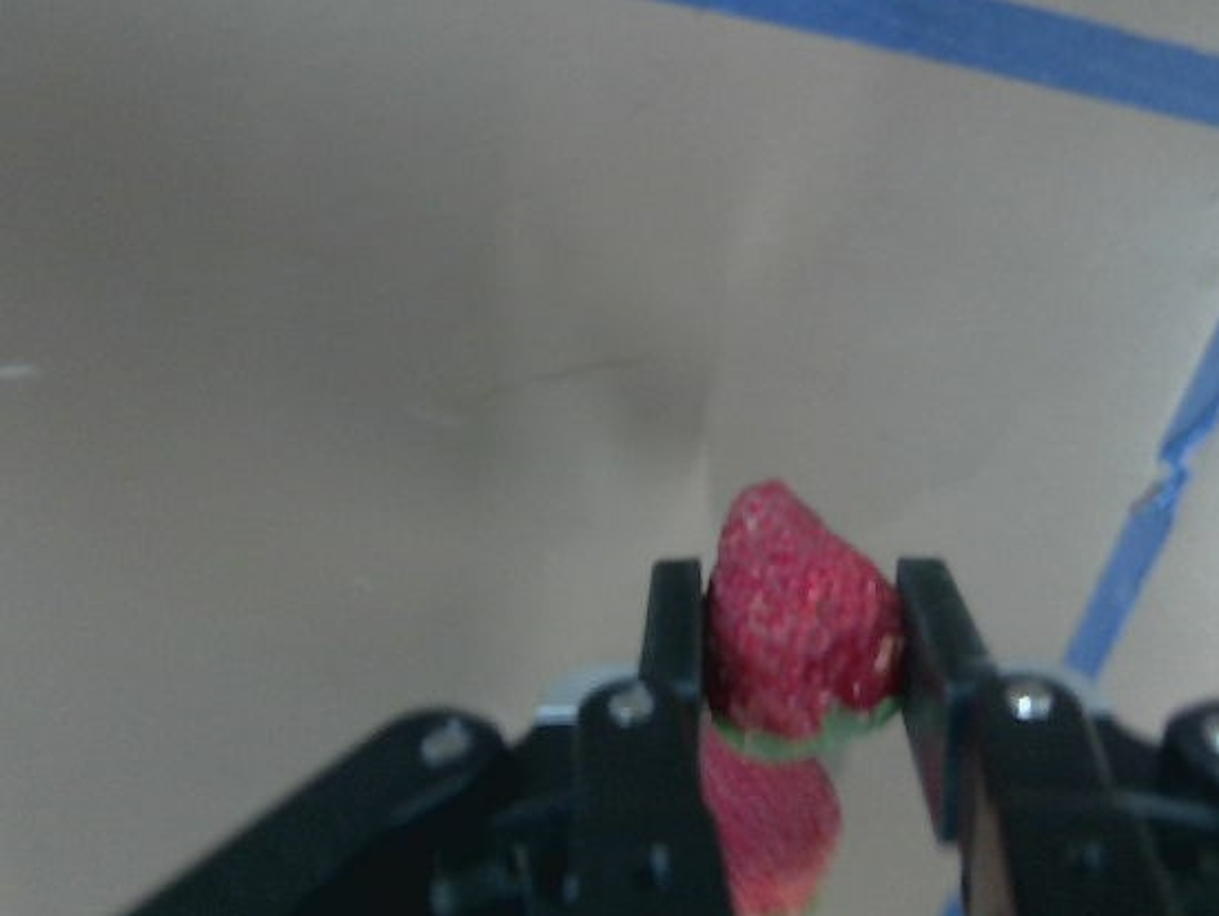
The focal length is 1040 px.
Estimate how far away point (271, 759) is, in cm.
18.8
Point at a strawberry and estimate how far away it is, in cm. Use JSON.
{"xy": [805, 615], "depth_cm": 13.8}
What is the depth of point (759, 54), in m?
0.142
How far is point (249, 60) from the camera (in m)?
0.133
